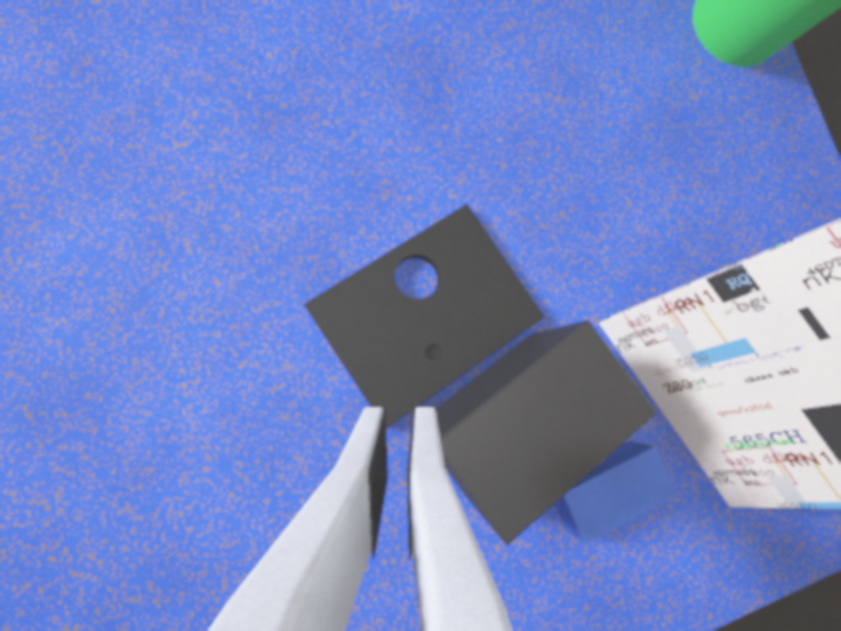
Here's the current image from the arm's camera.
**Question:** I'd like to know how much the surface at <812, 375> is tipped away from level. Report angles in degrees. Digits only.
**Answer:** 66

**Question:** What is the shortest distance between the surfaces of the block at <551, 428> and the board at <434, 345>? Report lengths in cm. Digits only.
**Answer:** 0.4

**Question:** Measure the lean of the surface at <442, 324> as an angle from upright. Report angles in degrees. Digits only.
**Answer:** 90

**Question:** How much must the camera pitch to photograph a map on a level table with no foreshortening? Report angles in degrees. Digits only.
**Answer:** 11

